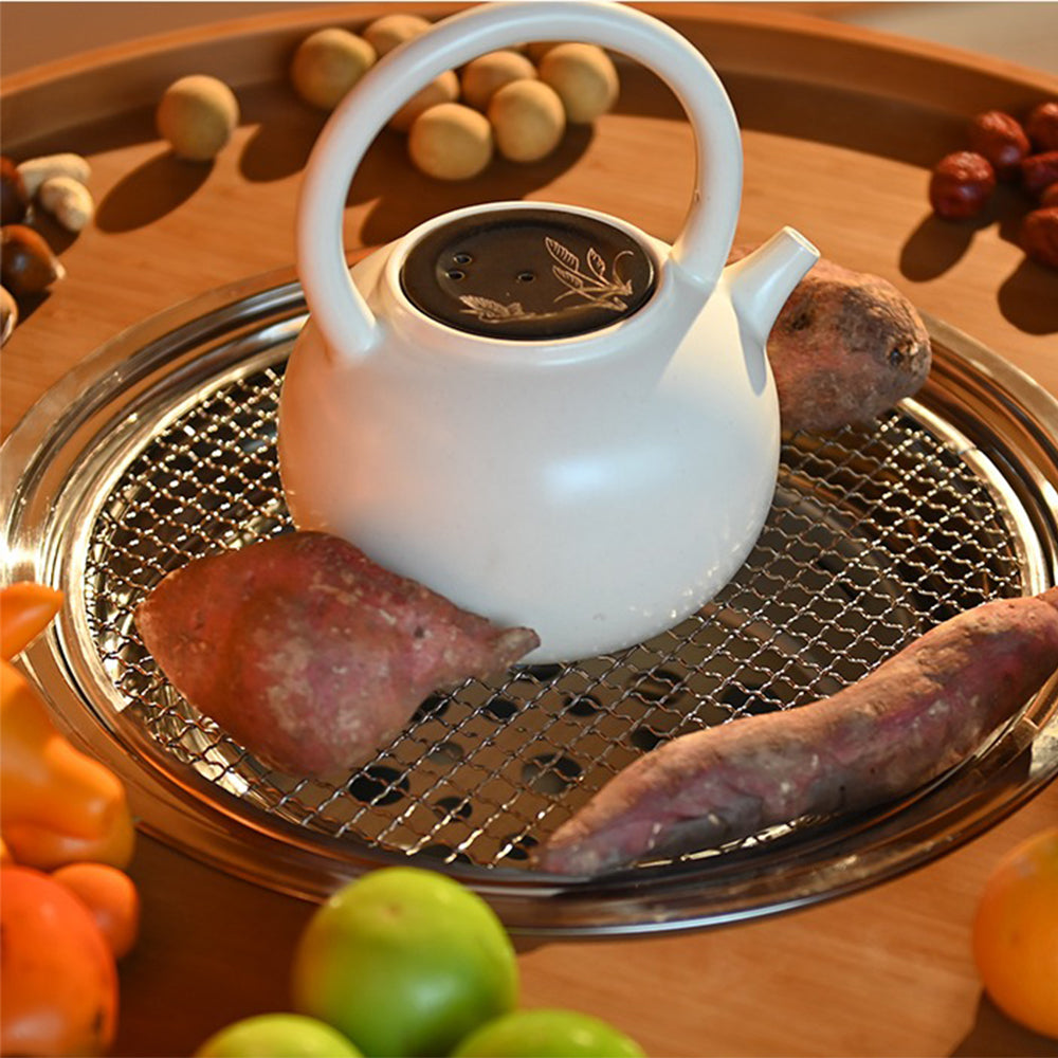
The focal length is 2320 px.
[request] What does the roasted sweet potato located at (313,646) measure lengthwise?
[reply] 10.3 cm.
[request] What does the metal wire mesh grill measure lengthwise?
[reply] 27.7 cm.
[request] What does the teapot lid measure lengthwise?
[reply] 7.0 cm.
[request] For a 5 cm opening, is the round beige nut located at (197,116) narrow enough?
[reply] Yep.
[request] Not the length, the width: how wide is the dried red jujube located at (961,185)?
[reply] 2.3 cm.
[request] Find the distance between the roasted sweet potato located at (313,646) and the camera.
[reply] 60.1 cm.
